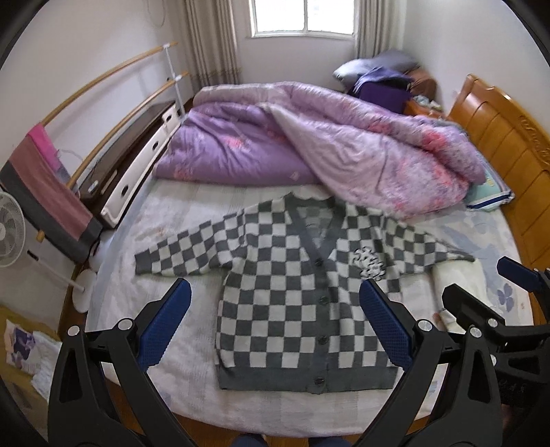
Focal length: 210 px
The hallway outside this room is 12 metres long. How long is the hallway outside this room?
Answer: The hallway is 12 metres long.
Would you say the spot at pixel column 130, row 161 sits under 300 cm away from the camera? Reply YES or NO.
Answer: YES
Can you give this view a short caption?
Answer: Checkered cardigan laid out on a bed
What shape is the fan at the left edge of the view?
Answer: The fan is round.
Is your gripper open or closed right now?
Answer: Your gripper is open.
